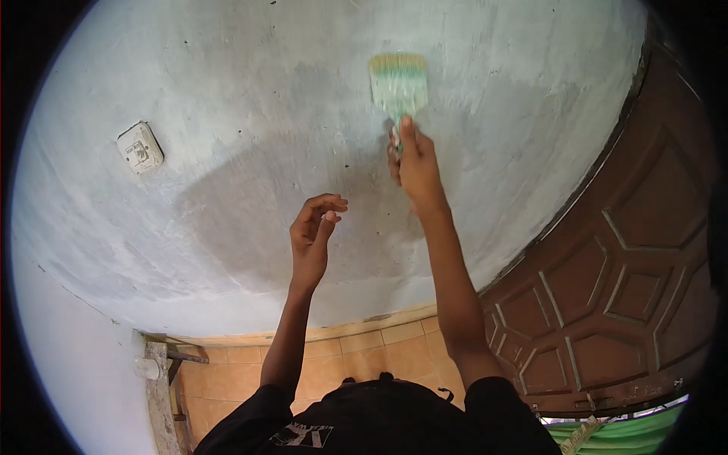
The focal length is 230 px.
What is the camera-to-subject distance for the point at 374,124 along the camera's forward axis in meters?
0.305

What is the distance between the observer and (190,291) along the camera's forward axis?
586 millimetres

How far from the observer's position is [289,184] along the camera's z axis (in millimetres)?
363

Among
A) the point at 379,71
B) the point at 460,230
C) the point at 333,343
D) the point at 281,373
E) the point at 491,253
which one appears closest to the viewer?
the point at 379,71

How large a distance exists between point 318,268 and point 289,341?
0.510ft

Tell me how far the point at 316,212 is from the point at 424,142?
17.5 cm

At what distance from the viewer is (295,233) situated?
0.317 m

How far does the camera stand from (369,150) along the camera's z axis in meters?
0.345

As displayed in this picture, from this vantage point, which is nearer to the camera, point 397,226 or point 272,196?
point 272,196

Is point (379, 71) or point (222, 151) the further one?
point (222, 151)

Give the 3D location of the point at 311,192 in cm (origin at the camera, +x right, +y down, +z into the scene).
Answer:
(-10.0, -7.5, 39.0)

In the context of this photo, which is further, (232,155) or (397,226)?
(397,226)

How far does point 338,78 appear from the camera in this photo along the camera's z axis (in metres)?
0.235

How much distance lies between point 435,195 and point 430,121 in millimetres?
126

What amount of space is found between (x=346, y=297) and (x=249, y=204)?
0.621 meters

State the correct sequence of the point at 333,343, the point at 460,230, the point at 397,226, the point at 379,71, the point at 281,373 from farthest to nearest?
the point at 333,343 → the point at 460,230 → the point at 397,226 → the point at 281,373 → the point at 379,71

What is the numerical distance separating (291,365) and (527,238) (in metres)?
0.918

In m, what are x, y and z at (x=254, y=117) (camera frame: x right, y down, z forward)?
(-0.149, -0.153, 0.248)

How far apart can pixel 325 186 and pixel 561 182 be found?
0.669 meters

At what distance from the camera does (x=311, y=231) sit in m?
0.324

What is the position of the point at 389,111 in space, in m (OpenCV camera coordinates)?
(0.024, -0.155, 0.260)

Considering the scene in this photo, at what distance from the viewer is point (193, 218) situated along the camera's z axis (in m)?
0.356

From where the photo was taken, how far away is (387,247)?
2.012ft
